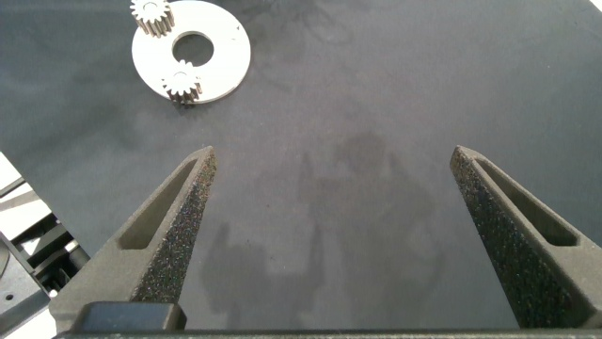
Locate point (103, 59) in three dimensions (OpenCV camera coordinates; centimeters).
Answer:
(-24.0, -13.1, 36.0)

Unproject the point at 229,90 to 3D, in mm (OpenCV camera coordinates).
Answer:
(-92, -96, 370)

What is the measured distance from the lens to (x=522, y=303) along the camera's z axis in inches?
3.27

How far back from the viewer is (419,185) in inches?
15.29

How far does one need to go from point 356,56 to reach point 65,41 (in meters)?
0.357

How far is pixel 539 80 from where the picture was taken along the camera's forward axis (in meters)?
0.455

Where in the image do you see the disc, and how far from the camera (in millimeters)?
[226, 56], 376 millimeters

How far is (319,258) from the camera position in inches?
13.78

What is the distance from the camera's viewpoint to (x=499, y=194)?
0.095 metres

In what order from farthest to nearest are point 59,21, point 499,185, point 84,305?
point 59,21, point 499,185, point 84,305

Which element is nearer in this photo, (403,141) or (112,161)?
(112,161)

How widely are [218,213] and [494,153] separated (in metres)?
0.370

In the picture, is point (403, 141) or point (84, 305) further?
point (403, 141)

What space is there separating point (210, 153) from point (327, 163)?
26.5 cm

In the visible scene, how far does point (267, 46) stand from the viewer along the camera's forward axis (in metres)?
0.397

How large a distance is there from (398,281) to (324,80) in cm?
26.4

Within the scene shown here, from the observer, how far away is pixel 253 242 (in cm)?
34.3

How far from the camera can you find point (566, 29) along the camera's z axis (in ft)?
1.590
